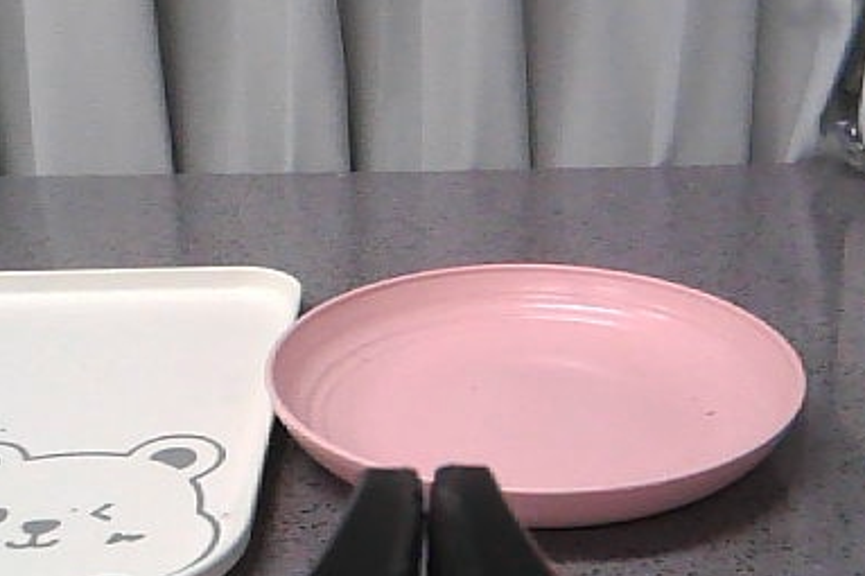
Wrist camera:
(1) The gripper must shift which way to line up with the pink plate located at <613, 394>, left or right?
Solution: The pink plate located at <613, 394>? right.
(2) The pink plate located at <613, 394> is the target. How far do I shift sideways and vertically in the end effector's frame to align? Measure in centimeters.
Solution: It's 8 centimeters to the right and 13 centimeters down in the gripper's frame.
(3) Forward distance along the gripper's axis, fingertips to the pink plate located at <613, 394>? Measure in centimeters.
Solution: About 29 centimeters along the axis.
